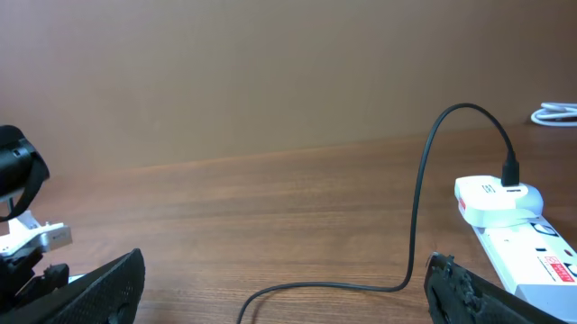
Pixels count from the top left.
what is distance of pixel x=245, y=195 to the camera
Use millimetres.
It's roughly 506mm from the lens.
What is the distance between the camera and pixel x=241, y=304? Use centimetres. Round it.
About 31cm from the camera.
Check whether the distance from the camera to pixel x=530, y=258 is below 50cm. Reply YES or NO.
YES
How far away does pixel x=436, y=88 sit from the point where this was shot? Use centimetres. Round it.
Roughly 54cm from the viewpoint.
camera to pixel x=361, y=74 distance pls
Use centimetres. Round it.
I'd estimate 55cm.
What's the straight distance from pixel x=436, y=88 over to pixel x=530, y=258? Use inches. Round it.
Just about 14in.
